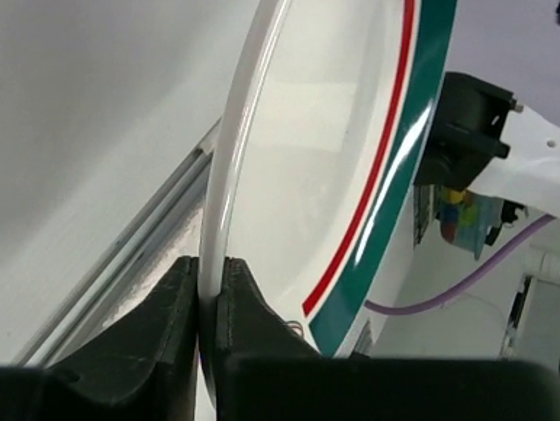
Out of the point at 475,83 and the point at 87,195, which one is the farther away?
point at 475,83
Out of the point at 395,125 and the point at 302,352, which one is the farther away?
point at 395,125
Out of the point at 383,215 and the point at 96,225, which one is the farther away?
point at 96,225
